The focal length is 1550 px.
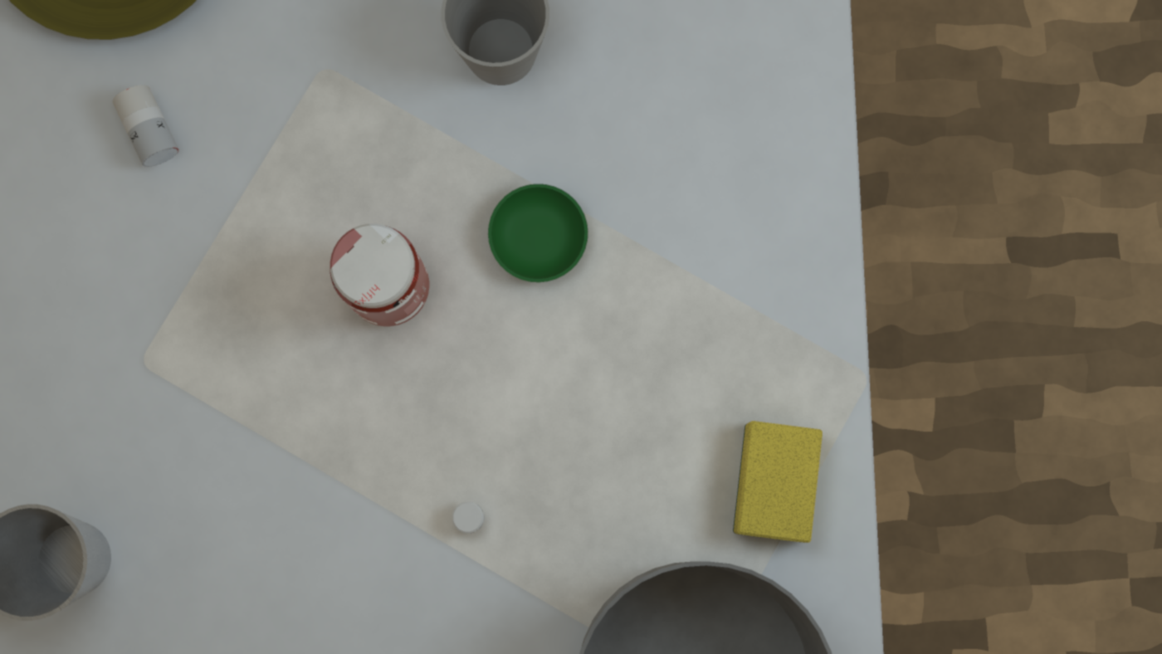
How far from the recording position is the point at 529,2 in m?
1.28

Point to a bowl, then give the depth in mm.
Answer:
(538, 232), 1314 mm

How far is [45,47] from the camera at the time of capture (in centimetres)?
133.7

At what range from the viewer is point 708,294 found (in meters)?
1.31

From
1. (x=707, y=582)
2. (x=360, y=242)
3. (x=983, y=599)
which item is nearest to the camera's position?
(x=360, y=242)

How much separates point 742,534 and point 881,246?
0.78 metres

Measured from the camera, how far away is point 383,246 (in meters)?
1.20

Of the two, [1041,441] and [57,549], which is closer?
[57,549]

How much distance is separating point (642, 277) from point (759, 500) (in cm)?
21.3

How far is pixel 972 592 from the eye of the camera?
6.281 feet

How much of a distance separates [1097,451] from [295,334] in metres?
1.10

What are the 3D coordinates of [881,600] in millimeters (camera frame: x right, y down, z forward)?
(372, 338, 1913)

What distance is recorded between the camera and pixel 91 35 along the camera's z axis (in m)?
1.32

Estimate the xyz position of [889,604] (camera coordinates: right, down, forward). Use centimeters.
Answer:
(38.1, 34.3, 191.2)

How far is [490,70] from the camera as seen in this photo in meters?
1.25

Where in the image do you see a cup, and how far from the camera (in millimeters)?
(47, 561), 1279 millimeters

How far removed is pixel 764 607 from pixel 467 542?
0.25 metres

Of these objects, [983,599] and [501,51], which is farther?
[983,599]

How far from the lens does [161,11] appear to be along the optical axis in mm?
1323
